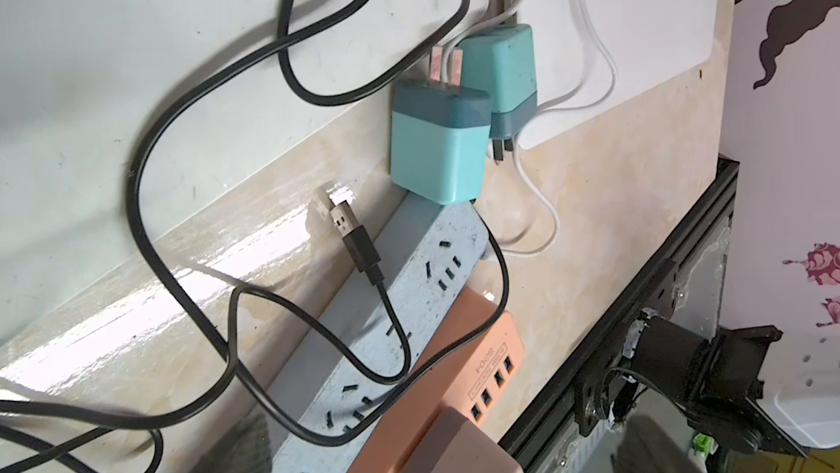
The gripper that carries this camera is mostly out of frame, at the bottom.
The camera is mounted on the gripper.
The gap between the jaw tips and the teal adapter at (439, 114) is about thirteen centimetres.
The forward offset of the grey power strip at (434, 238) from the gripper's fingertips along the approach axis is thirteen centimetres.
